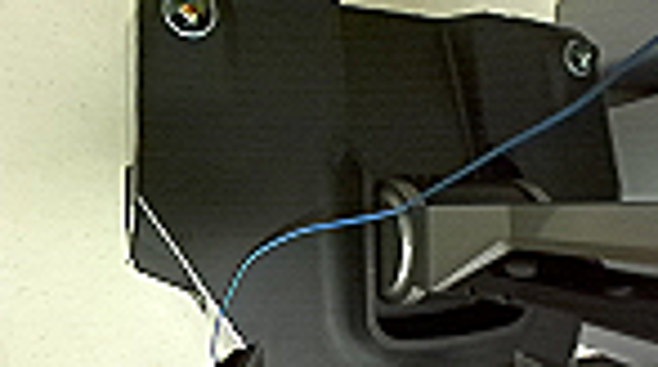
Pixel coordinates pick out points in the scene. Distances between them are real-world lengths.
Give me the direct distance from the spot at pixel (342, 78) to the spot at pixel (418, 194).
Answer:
6.6 inches.
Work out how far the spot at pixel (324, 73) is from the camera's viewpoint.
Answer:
18.1 inches.
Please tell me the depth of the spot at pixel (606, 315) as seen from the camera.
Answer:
11.0 inches.
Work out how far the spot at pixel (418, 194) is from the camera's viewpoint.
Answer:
15.2 inches.
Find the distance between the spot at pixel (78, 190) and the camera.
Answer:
24.9 inches.
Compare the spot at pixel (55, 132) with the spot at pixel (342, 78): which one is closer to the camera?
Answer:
The spot at pixel (342, 78).
